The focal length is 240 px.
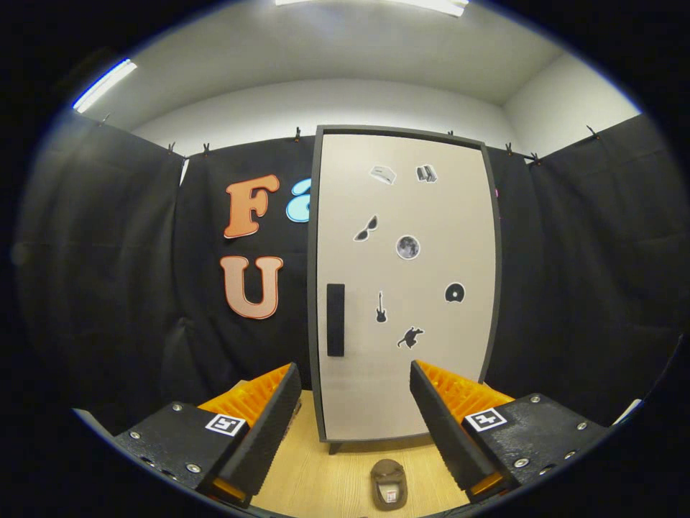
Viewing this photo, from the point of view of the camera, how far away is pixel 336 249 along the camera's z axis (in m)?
0.390

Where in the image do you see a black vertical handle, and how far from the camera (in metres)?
(335, 319), 0.368 metres

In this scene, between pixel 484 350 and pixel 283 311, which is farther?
pixel 283 311

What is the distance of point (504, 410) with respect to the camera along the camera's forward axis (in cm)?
5.9

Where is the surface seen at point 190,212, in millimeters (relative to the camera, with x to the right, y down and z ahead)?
(-737, -262, 936)

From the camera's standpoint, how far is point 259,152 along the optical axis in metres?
0.970

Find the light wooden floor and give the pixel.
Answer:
(315,475)

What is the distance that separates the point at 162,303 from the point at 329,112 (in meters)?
1.415

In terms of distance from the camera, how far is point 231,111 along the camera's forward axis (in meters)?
1.090

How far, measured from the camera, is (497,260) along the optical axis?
394 millimetres

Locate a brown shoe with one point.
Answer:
[387,483]

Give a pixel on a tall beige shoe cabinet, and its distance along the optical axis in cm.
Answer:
[407, 288], 38.9 cm

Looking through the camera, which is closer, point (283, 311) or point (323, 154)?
point (323, 154)

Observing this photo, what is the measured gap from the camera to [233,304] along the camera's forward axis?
0.914 m

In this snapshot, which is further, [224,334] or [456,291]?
[224,334]

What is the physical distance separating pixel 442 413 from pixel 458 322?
356 mm

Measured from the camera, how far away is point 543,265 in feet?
2.714

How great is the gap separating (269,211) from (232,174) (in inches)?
12.40

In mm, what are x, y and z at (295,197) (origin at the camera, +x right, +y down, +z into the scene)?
(-208, -294, 937)

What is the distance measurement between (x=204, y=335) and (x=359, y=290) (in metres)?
0.911

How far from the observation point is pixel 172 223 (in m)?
0.916
